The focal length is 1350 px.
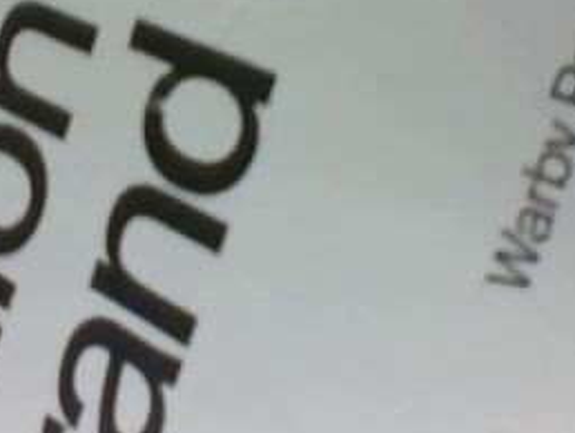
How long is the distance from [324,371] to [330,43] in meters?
0.032

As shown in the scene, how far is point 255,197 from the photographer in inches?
5.42

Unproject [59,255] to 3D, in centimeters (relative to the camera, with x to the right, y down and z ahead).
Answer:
(-2.6, 0.5, 15.5)

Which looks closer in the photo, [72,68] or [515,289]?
[515,289]

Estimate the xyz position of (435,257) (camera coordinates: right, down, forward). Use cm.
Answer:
(1.3, 0.4, 12.5)

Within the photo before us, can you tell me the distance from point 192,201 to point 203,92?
12 millimetres

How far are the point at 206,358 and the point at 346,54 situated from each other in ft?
0.114

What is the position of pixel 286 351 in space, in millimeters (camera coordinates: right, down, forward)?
(0, 13, 134)

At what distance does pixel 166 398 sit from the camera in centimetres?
14.4

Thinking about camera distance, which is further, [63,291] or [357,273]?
[63,291]

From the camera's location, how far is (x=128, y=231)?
0.486 feet

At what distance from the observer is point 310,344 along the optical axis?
5.23 inches

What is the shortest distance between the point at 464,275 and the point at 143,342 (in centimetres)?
3.9

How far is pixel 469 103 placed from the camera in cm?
12.3

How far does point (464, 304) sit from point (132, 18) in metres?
0.051

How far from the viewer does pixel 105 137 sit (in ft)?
0.495

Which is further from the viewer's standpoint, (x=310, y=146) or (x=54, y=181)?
(x=54, y=181)

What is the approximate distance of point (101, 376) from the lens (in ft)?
0.490

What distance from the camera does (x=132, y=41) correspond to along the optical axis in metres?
0.149

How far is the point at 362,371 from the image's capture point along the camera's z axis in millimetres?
129
